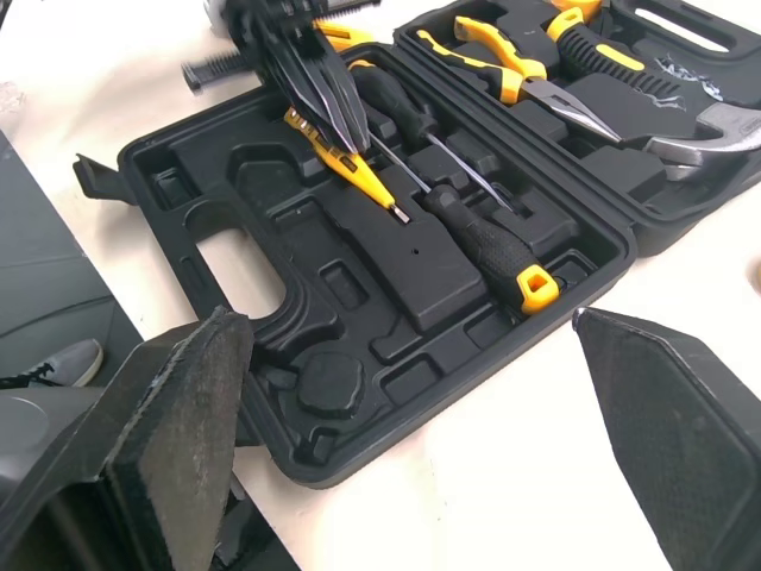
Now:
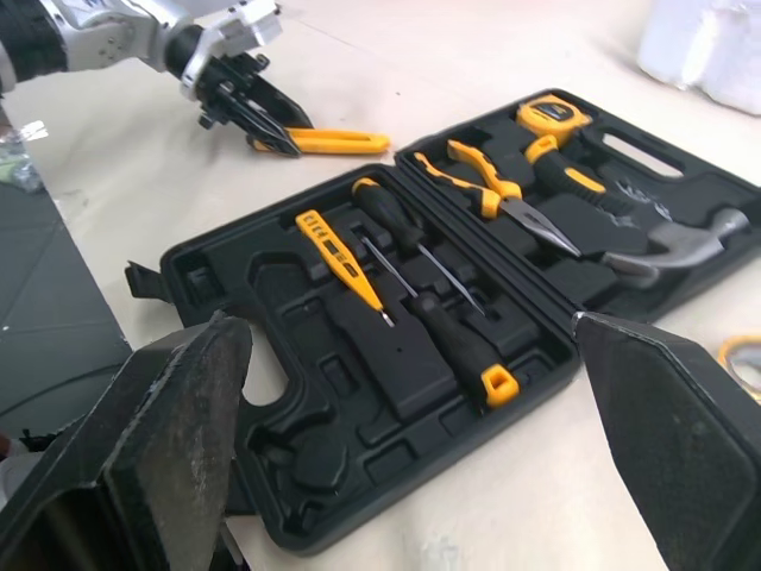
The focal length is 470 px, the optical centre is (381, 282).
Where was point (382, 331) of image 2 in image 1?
[393, 232]
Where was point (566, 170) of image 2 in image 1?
[597, 47]
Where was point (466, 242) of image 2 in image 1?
[487, 128]
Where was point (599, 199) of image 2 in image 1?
[638, 78]
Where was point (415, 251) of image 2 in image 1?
[425, 141]
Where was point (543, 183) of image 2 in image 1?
[570, 62]
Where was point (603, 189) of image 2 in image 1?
[642, 68]
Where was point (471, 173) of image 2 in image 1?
[485, 52]
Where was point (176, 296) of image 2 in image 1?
[141, 197]
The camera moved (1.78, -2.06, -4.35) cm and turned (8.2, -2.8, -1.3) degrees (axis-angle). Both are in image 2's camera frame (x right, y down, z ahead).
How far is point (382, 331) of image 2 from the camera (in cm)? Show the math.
In image 1: (393, 232)
Lens distortion: small
Without the rotation = (393, 232) rotated by (-8.2, 2.8, 1.3) degrees = (416, 300)
Parallax in x = 416 − 382 = 34 px
Pixels from centre = 416 − 381 = 35 px
Depth = (focal length × move right − pixels from centre × move ahead) / parallax = (470 × 1.78 − 35 × (-4.35)) / 34 = (836.6 − (-152.25)) / 34 = 988.85 / 34 = 29.1 cm
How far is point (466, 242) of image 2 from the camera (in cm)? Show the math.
In image 1: (487, 128)
Lens distortion: small
Without the rotation = (487, 128) rotated by (-8.2, 2.8, 1.3) degrees = (510, 201)
Parallax in x = 510 − 466 = 44 px
Pixels from centre = 510 − 381 = 129 px
Depth = (focal length × move right − pixels from centre × move ahead) / parallax = (470 × 1.78 − 129 × (-4.35)) / 44 = (836.6 − (-561.15)) / 44 = 1397.75 / 44 = 31.8 cm
